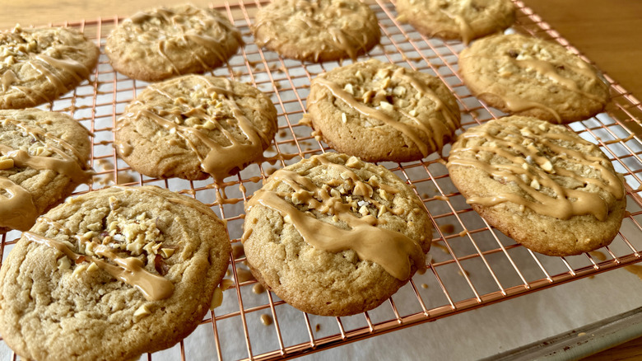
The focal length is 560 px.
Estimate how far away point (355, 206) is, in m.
0.261
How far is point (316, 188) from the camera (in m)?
0.266
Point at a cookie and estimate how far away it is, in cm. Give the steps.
Location: (336, 234)
Opposite edges: (244, 234), (430, 234)
Size in the image = 430 − 244 = 186 px
Physical size ≈ 8.3 cm
Depth = focal length × physical size ÷ size in the image = 560 × 8.3 ÷ 186 = 25.0 cm
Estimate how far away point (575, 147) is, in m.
0.306
